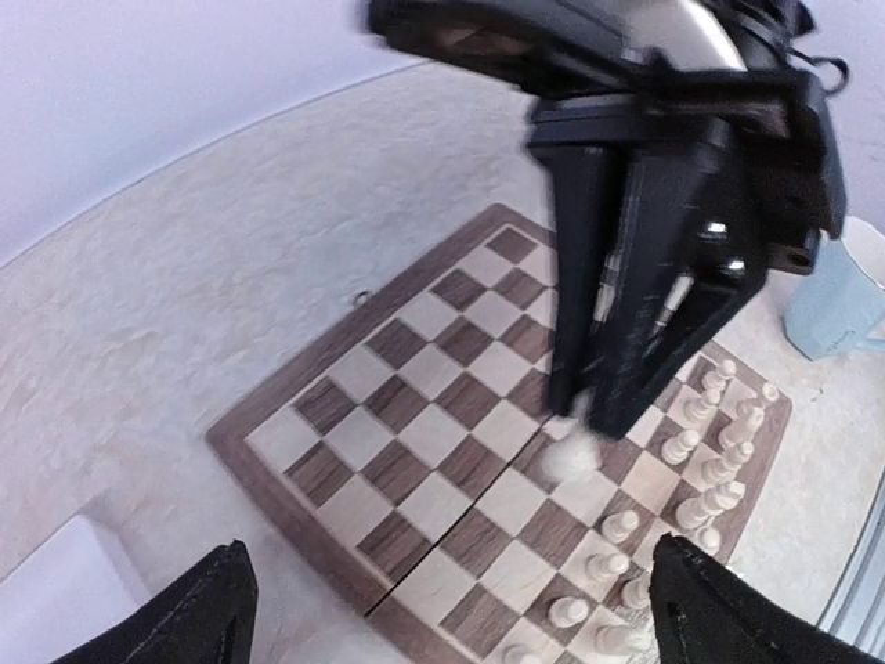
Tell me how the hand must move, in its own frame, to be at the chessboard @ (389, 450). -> Left: 3.1 cm, down: 9.1 cm, forward: 15.1 cm
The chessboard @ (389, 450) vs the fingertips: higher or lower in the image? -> Higher
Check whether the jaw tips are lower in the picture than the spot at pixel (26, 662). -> No
